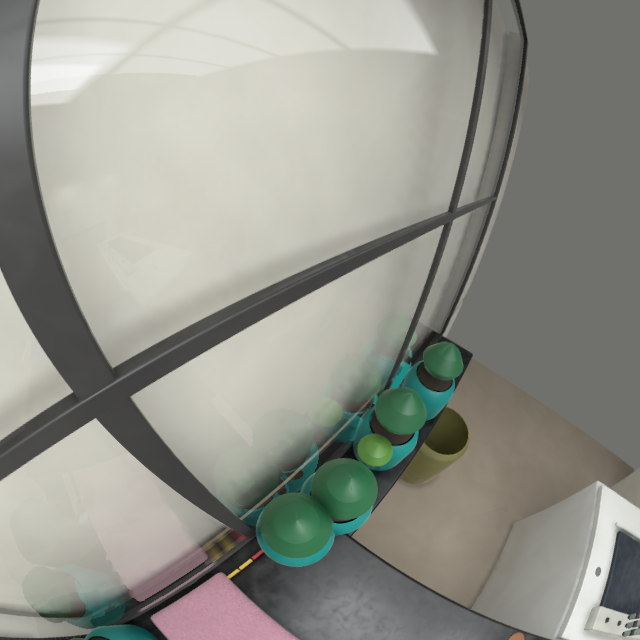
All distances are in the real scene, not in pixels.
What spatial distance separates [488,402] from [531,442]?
62.2 cm

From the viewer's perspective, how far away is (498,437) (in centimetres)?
193.1

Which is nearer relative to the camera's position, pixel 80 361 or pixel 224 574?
pixel 80 361

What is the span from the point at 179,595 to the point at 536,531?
1962mm

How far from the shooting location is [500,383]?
95.32 inches

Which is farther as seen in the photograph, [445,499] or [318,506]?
[445,499]

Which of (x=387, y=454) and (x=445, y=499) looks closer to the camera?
(x=387, y=454)

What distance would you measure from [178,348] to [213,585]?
84.8 cm

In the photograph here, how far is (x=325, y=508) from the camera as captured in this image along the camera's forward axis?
52.9cm

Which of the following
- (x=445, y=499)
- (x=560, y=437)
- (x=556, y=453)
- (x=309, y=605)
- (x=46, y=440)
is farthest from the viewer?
(x=560, y=437)

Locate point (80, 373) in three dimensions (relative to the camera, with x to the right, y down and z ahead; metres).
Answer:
(-0.132, 0.030, 0.109)

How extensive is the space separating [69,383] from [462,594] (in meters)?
2.215

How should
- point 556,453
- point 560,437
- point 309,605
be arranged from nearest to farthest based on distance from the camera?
point 309,605 → point 556,453 → point 560,437

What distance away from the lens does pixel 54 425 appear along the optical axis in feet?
0.329

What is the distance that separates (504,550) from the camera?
1132 mm

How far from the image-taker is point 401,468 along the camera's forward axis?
897 mm

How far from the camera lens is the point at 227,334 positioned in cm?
19.1

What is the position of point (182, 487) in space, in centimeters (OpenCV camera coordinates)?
(-15.1, 18.4, 23.7)

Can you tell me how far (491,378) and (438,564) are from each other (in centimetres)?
193.2

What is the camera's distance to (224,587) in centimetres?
48.9

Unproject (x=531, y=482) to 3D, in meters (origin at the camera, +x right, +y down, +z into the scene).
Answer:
(1.800, 1.383, 1.556)

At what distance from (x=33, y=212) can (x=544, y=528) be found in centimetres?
219.9

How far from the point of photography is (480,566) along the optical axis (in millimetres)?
1100
